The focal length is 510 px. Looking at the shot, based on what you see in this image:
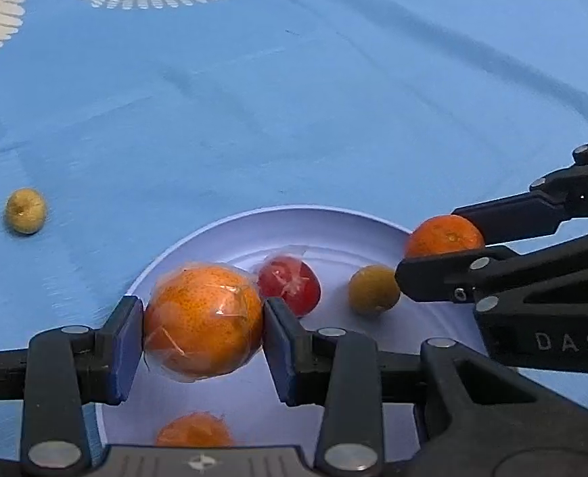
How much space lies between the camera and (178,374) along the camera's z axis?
0.476ft

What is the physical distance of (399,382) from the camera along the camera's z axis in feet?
0.319

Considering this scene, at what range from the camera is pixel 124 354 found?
0.366 ft

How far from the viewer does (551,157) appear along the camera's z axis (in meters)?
0.381

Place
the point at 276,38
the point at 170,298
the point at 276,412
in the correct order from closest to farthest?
1. the point at 170,298
2. the point at 276,412
3. the point at 276,38

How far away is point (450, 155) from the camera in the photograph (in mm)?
363

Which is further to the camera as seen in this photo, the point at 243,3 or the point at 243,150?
the point at 243,3

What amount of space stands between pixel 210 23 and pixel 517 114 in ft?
0.969

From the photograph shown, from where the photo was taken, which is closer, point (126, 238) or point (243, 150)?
point (126, 238)

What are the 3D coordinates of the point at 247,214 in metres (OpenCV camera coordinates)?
(-0.024, -0.013, 0.264)

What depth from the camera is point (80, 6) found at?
0.420 metres

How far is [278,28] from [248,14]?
0.122 ft

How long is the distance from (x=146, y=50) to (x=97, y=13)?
0.085 m

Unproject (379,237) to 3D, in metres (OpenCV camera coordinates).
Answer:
(0.047, 0.000, 0.276)

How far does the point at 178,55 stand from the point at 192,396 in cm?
29.0

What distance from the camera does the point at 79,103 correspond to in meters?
0.341

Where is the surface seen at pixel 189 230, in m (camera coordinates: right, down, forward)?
(-0.060, -0.004, 0.287)

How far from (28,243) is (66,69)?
0.174m

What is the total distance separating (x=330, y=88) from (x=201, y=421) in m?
0.290

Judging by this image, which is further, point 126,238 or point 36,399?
point 126,238

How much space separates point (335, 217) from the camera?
0.903 feet

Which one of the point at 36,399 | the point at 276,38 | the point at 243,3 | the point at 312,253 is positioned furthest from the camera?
the point at 243,3

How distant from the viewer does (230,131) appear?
0.344 meters
